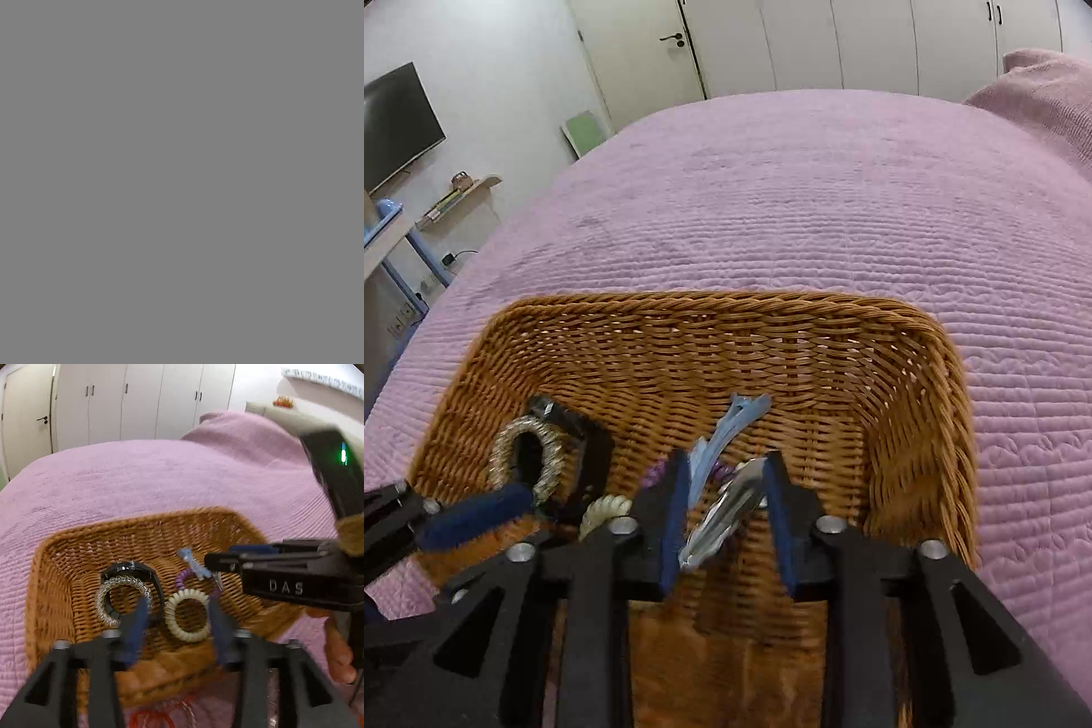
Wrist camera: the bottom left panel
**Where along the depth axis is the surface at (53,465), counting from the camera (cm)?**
59.7

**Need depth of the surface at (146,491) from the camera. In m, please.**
0.421

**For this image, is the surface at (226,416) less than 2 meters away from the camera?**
Yep.

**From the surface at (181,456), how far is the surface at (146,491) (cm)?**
48.9

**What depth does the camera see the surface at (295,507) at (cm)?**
48.0

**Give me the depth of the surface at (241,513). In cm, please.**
40.8

